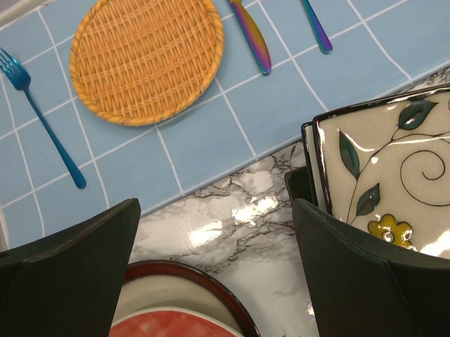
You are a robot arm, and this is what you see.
The remaining forward travel before the fingers are even with the square flowered plate at x=382, y=150 is 65 mm.
Relative to the end effector, the square flowered plate at x=382, y=150 falls on the right.
